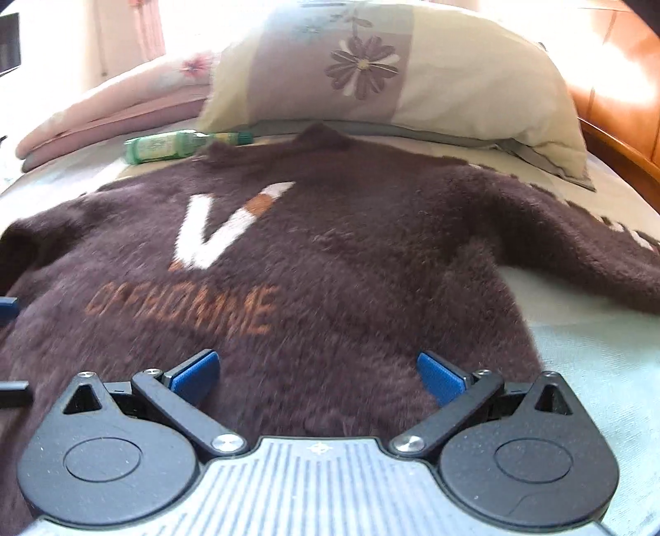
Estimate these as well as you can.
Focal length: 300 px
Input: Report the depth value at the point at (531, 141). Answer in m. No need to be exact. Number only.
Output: 0.34
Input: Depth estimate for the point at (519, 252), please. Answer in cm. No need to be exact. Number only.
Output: 18
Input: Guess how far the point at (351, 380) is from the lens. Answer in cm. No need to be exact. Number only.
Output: 13
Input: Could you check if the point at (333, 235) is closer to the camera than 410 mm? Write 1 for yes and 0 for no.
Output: 1
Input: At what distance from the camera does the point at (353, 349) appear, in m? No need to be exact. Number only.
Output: 0.15
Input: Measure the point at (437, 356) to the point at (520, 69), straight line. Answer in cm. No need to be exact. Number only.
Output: 46
